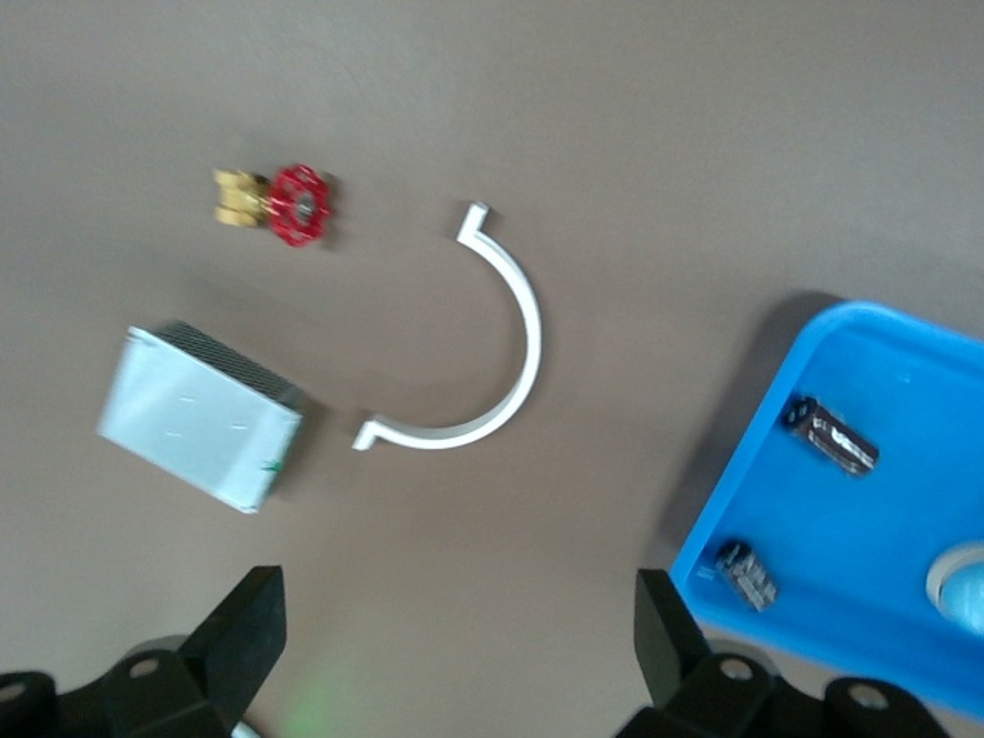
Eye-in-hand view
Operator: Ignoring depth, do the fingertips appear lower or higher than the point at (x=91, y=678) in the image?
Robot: Higher.
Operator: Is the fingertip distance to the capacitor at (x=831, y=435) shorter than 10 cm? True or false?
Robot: False.
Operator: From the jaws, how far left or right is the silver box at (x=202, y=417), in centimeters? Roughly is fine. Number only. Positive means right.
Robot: -20
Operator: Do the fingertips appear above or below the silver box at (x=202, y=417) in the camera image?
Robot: Below.
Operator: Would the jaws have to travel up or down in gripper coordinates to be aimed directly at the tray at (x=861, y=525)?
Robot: down
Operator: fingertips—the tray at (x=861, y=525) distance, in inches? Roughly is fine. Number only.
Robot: 16
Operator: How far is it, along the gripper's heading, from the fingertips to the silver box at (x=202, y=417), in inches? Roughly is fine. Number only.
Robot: 11
